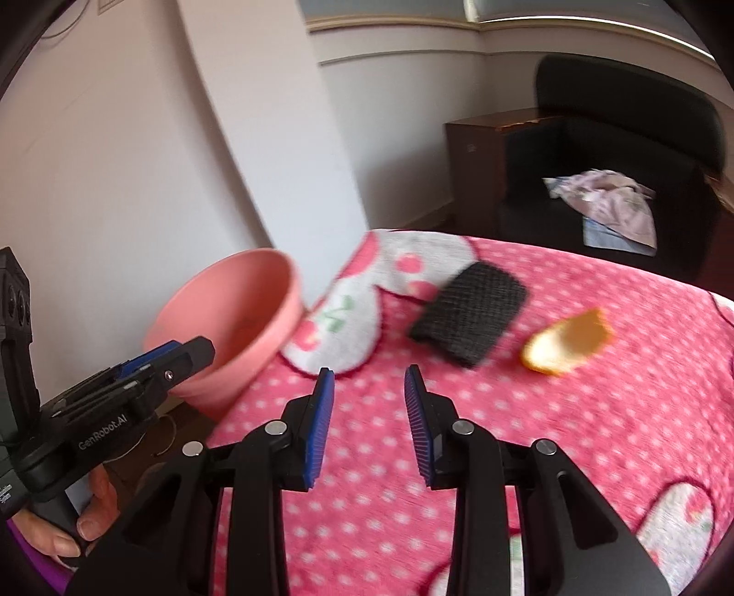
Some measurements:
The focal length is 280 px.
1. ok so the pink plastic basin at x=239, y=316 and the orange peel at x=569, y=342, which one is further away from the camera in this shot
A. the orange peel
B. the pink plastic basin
B
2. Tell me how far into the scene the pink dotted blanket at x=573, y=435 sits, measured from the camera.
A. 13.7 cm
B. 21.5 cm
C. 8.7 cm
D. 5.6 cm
A
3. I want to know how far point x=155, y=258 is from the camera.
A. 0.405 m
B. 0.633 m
B
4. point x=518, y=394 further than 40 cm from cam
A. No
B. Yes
A
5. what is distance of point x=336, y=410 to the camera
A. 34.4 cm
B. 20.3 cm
B
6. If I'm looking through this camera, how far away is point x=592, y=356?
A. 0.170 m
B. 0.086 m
A
